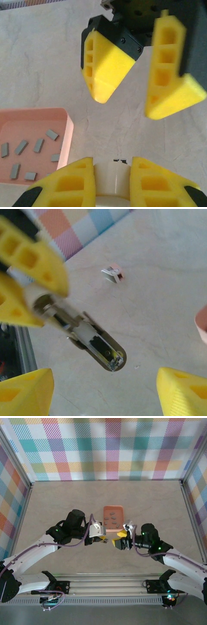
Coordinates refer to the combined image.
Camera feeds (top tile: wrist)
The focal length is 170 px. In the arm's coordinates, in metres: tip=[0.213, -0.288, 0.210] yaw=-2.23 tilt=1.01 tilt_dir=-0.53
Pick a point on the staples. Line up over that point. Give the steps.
Staples: pixel (21, 146)
Where the gripper would land: (139, 192)
Error right in the picture ~ -0.216 m
Error up in the picture ~ 0.082 m
Picture right, in the arm's axes = (cos(yaw), sin(yaw)) = (cos(-2.23), sin(-2.23)) = (-0.612, -0.790)
Picture up, in the arm's axes = (-sin(yaw), cos(yaw)) = (0.790, -0.612)
Move = error right * picture right + error up * picture up = -0.216 * (-0.612, -0.790) + 0.082 * (0.790, -0.612) = (0.197, 0.120) m
Target = tip + move = (0.213, -0.288) + (0.197, 0.120) = (0.410, -0.168) m
Length of the move = sqrt(0.197**2 + 0.120**2) = 0.231 m
Lined up already (within 0.02 m)? 0.231 >= 0.02, so no
